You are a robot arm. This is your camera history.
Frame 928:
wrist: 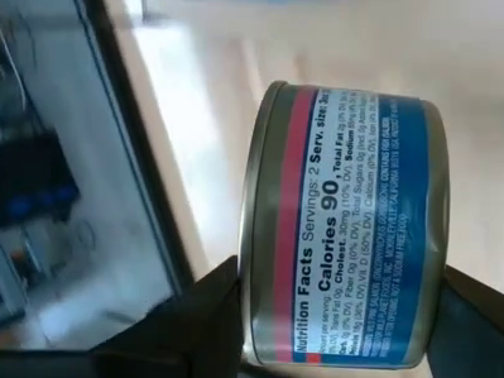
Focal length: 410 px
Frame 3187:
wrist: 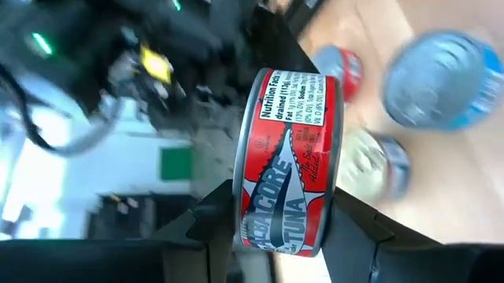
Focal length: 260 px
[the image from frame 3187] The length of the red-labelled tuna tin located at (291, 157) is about 70 mm.
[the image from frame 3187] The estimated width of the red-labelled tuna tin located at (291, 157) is 33 mm.
